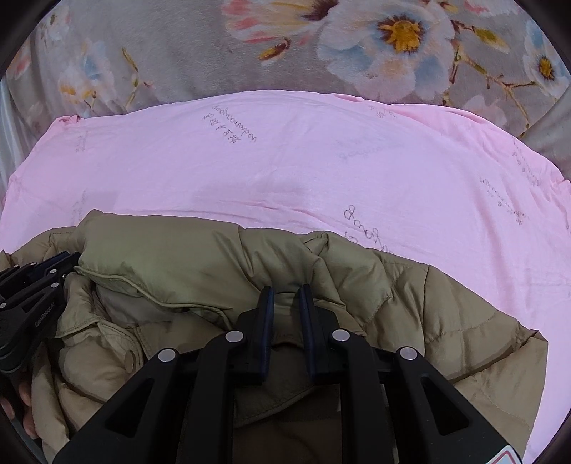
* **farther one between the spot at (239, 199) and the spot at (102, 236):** spot at (239, 199)
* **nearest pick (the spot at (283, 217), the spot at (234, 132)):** spot at (283, 217)
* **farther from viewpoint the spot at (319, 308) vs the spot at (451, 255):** spot at (451, 255)
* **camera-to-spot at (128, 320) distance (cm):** 10.2
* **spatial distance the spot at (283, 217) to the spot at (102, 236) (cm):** 12.7
